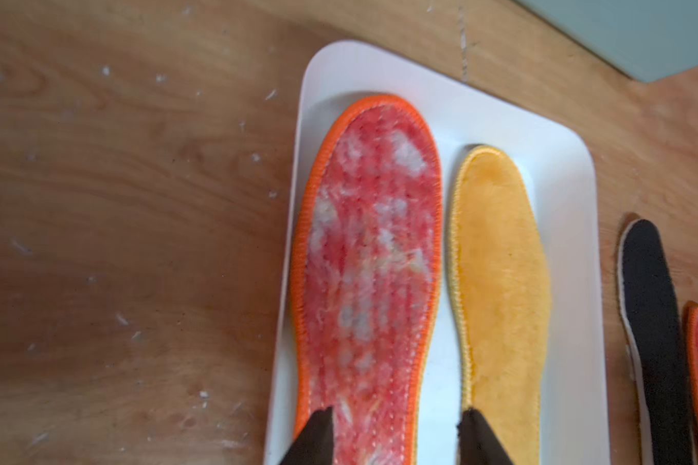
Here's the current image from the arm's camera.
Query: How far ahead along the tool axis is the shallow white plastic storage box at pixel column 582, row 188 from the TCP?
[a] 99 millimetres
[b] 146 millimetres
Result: [b] 146 millimetres
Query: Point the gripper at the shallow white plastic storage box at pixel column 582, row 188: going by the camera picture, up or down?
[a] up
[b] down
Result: [a] up
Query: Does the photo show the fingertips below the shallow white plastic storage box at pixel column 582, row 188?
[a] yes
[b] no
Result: [a] yes
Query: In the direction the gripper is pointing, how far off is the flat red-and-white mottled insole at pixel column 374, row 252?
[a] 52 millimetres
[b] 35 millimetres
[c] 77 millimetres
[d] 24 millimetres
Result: [c] 77 millimetres
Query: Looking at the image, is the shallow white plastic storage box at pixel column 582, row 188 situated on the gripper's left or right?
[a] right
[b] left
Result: [a] right
